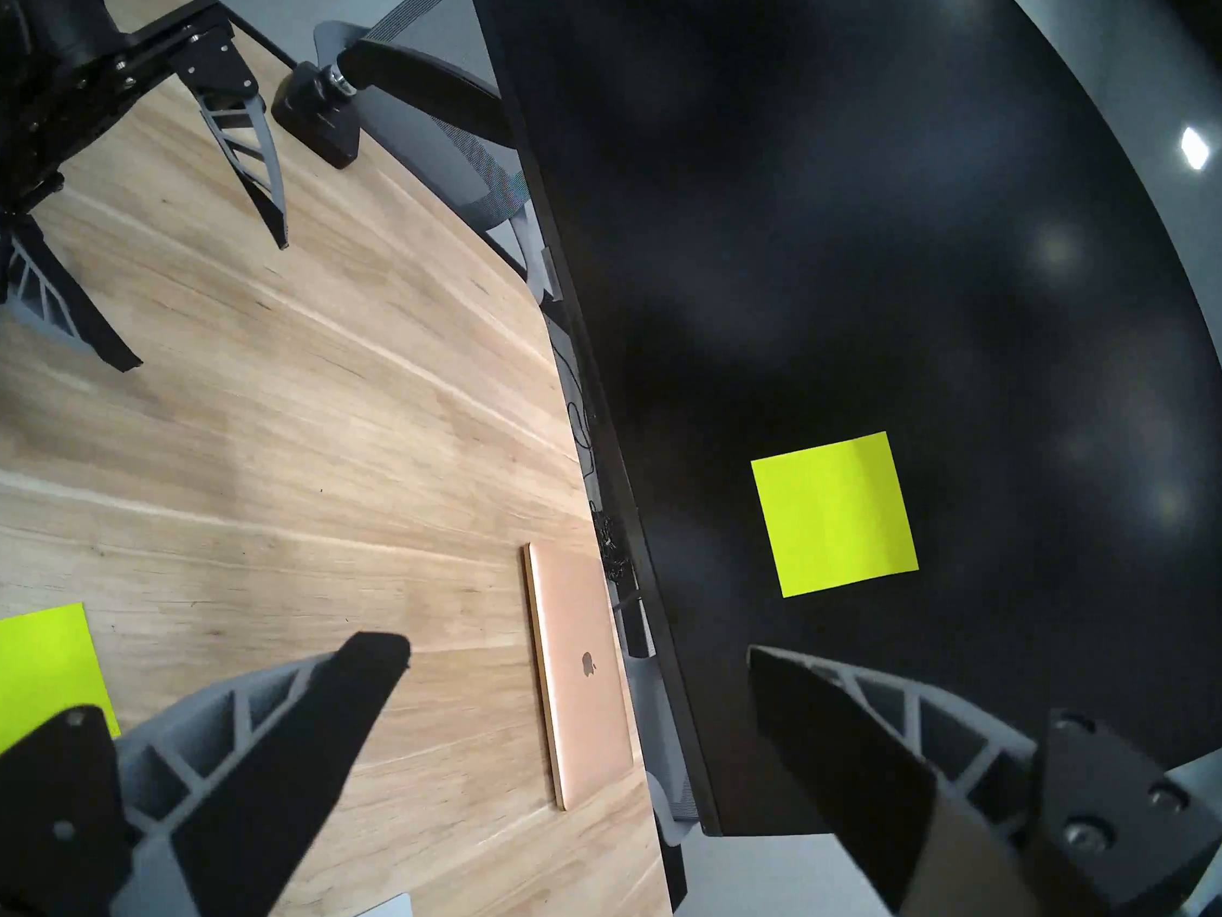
A robot ignoring depth compares the image sizes of the gold laptop and the neon yellow-green sticky note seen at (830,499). Would it underestimate or overestimate the true size of the gold laptop relative to the neon yellow-green sticky note?
underestimate
If a depth cutoff kept only the closer of the neon yellow-green sticky note and the gold laptop, would the neon yellow-green sticky note be kept?
yes
Suppose this photo were printed on window glass so it reads correctly from indoors. Seen from outdoors, is the neon yellow-green sticky note to the left or right of the gold laptop?
left
For an observer opposite the camera and looking at it, does the gold laptop appear to the left of the neon yellow-green sticky note?
no
